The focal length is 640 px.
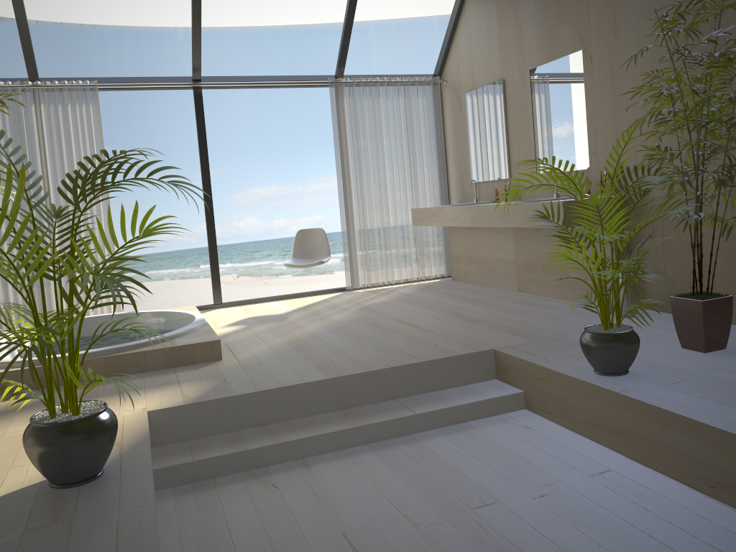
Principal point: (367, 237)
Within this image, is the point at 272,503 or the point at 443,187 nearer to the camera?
the point at 272,503

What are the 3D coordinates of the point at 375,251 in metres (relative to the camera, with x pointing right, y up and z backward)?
(0.08, -0.14, -6.35)

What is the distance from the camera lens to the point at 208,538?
2.25 meters

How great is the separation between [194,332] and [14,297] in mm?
2176

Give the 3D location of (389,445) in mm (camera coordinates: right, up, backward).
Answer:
(102, -967, -2966)

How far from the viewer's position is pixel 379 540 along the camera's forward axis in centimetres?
214

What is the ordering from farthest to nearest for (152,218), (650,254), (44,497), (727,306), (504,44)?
(152,218) → (504,44) → (650,254) → (727,306) → (44,497)

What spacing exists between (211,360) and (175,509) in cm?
137

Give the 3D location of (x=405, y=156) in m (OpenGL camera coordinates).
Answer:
(0.38, 0.83, -6.49)

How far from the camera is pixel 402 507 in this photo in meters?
2.36

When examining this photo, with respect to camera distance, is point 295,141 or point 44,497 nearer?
point 44,497

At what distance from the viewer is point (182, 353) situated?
12.3 ft

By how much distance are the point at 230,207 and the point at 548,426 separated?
13.8 m

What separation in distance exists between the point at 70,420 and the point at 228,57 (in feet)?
49.1

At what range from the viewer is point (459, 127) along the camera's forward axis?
252 inches

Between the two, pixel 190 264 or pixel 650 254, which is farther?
pixel 190 264

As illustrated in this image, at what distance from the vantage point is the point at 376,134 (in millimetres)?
6323

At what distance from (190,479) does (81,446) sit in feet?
2.45

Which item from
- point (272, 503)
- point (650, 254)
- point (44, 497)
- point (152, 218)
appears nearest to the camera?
point (44, 497)

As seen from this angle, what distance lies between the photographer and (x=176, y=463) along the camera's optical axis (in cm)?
272

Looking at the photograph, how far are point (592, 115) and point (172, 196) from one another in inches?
503

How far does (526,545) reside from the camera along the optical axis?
80.3 inches

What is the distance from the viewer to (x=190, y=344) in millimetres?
3758
